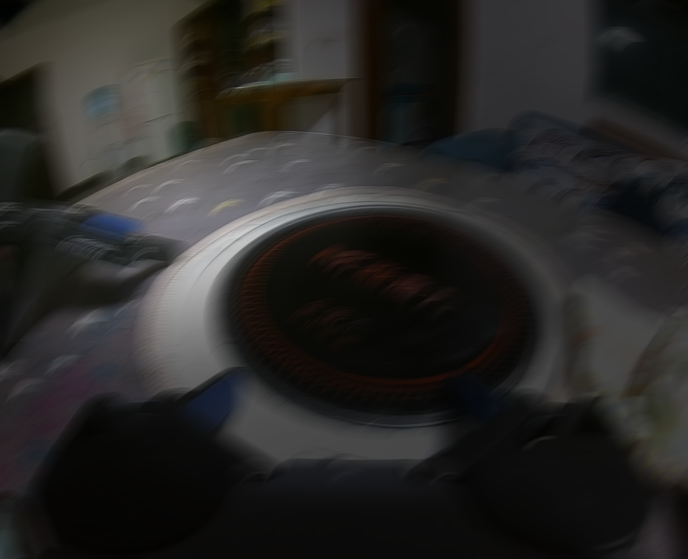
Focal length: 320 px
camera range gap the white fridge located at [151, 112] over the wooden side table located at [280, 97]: 1671 millimetres
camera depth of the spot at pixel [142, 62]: 2841 millimetres
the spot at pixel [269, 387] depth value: 164 millimetres
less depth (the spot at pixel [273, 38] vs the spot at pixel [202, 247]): the spot at pixel [202, 247]
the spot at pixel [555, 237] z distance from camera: 293 millimetres
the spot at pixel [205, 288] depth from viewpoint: 227 millimetres
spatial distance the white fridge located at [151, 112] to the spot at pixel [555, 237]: 4823 millimetres
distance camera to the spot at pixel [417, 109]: 2879 millimetres
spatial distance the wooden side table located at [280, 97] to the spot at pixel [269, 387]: 1895 millimetres
